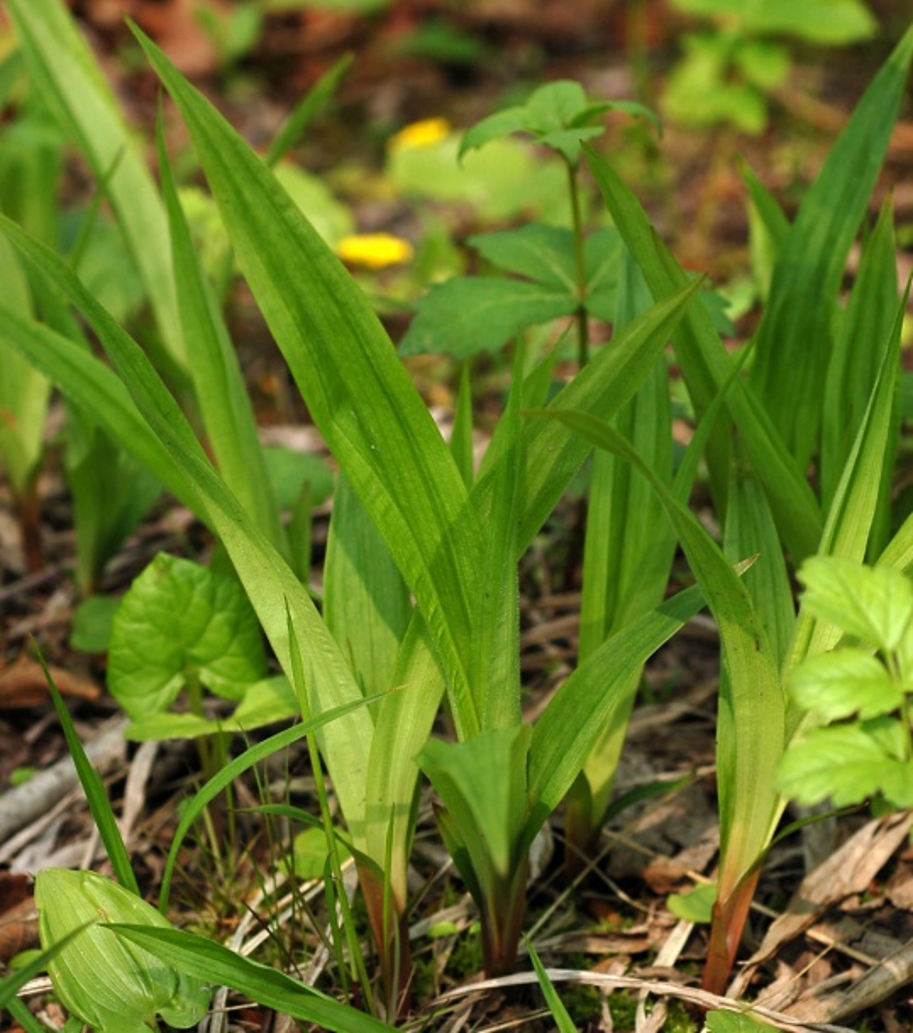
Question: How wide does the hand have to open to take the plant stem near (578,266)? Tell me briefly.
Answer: 0.1 inches

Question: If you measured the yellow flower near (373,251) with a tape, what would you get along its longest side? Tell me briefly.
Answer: 1.3 inches.

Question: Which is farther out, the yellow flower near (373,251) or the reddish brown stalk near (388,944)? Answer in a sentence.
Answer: The yellow flower sits farther back.

